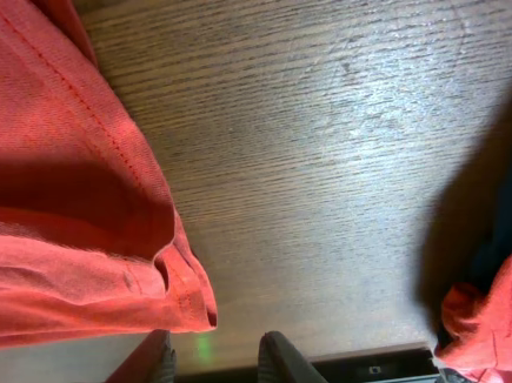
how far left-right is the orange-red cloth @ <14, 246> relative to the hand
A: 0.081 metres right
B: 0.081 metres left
B
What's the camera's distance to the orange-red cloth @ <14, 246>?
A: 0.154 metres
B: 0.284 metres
A
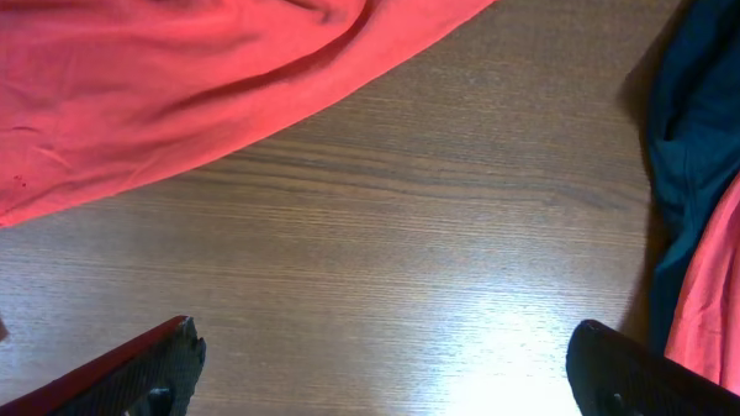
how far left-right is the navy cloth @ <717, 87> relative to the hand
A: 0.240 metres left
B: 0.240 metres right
B
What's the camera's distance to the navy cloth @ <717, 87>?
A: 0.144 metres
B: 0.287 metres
B
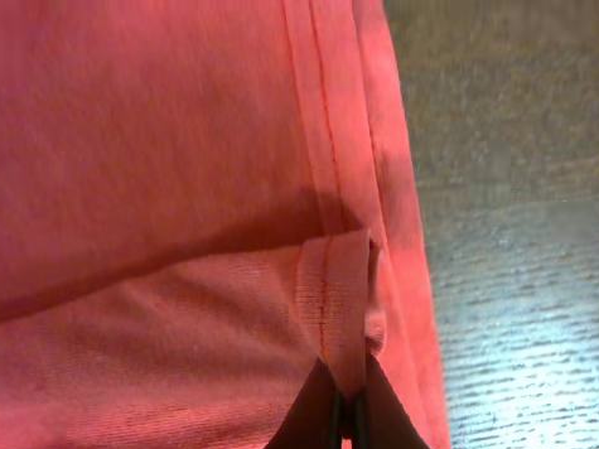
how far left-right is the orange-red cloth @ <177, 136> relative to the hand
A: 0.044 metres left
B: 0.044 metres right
A
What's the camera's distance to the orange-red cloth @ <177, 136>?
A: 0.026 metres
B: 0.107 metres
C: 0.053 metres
B
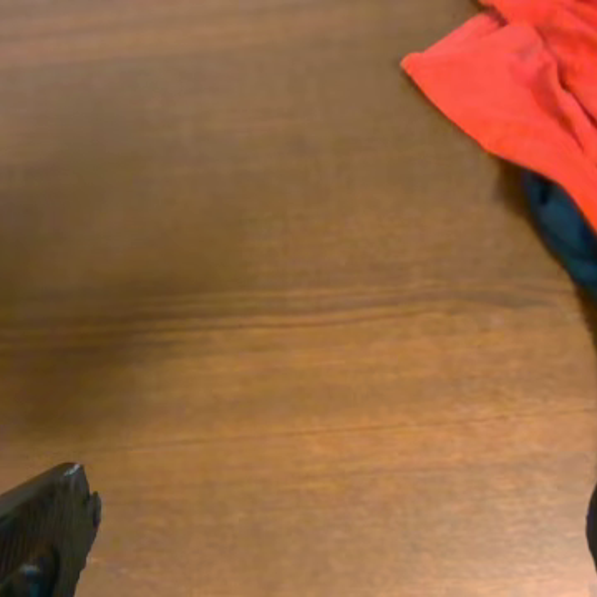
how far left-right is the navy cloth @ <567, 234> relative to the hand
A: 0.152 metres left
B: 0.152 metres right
B
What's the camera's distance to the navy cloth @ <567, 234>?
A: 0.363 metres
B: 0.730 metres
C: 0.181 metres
A
